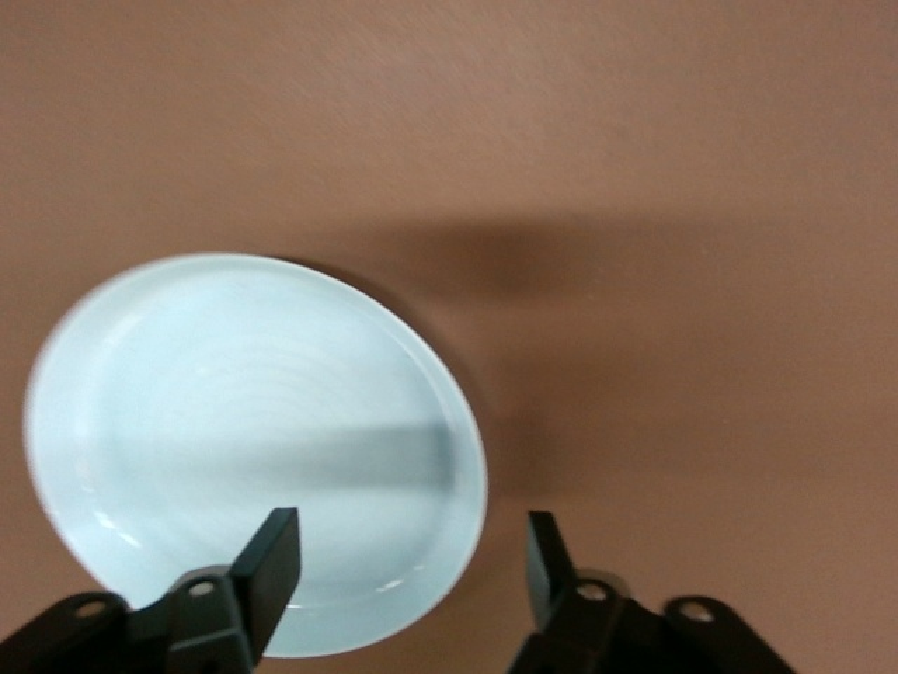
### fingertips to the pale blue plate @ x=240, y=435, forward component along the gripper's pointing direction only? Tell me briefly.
71 mm ahead.

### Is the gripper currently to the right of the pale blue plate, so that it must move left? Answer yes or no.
Yes.

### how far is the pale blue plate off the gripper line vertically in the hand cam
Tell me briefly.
10 mm up relative to the gripper axis.

